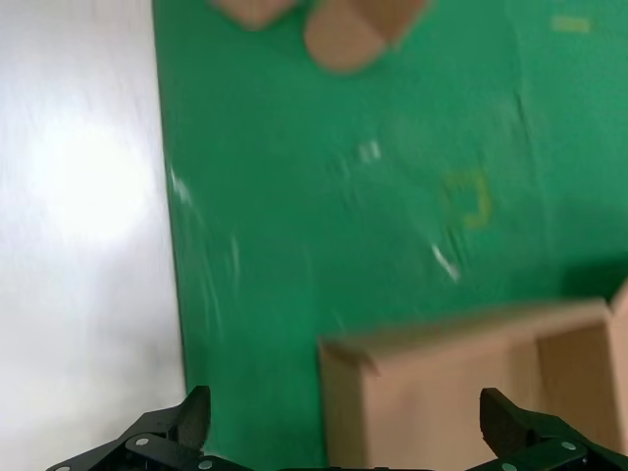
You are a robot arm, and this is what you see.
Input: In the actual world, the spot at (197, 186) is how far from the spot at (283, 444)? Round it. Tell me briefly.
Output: My estimate is 14 cm.
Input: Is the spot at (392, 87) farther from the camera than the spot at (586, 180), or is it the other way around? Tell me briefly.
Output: Probably the spot at (586, 180).
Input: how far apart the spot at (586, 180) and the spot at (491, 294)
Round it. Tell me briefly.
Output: Best guess: 14 cm.
